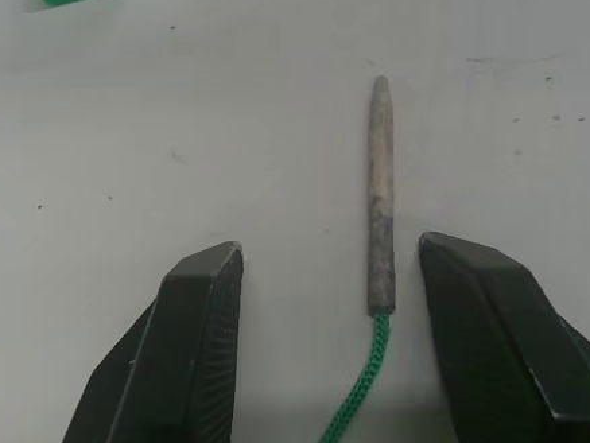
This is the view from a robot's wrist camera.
Depth estimate for the spot at (x=485, y=32), please. Answer in cm. A rough figure will do. Spell it out.
Answer: twelve centimetres
depth check: the spot at (x=381, y=51) vs the spot at (x=251, y=418), which is farther
Answer: the spot at (x=381, y=51)
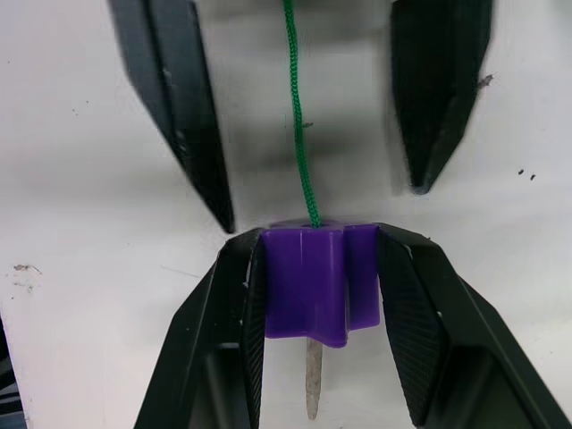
Depth estimate for the spot at (x=316, y=266), please. Answer in cm. A rough figure will do. Spell it out.
Answer: nine centimetres
depth check: the spot at (x=490, y=244) vs the purple star-shaped block at pixel (x=308, y=282), which is farther
Answer: the spot at (x=490, y=244)
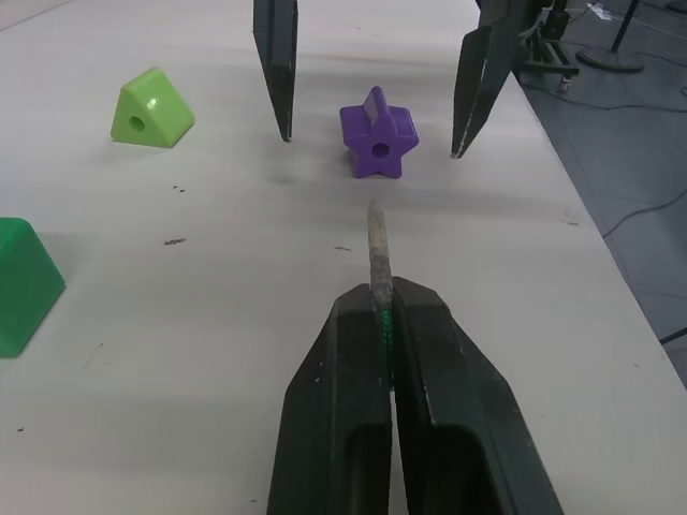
Depth estimate for the spot at (x=647, y=339), please. Answer in cm. A rough figure will do. Spell it out.
Answer: thirteen centimetres
depth check: the purple block at pixel (x=378, y=133) vs the spot at (x=593, y=379), which is farther
Answer: the purple block at pixel (x=378, y=133)
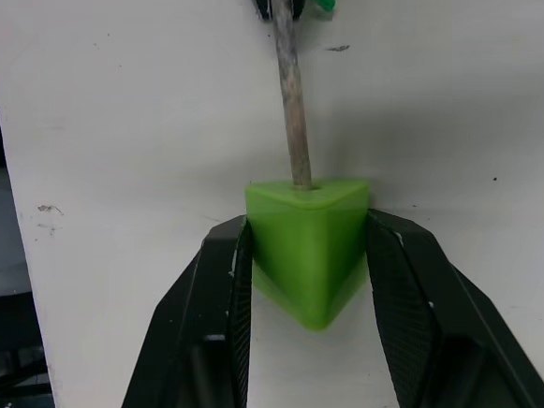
Depth estimate for the lime green block at pixel (x=309, y=247), please. Answer in cm. A rough figure will do. Spell it out.
Answer: eight centimetres
depth check: the spot at (x=2, y=106) vs the spot at (x=345, y=226), which is farther
Answer: the spot at (x=2, y=106)
